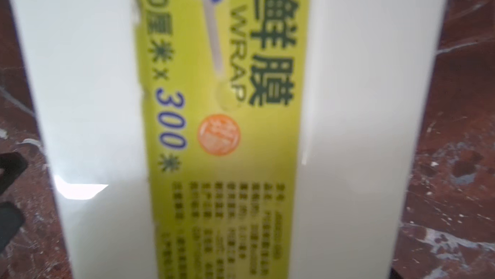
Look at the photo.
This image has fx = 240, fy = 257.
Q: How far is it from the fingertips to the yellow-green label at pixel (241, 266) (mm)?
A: The yellow-green label at pixel (241, 266) is located 45 millimeters from the end effector's fingertips.
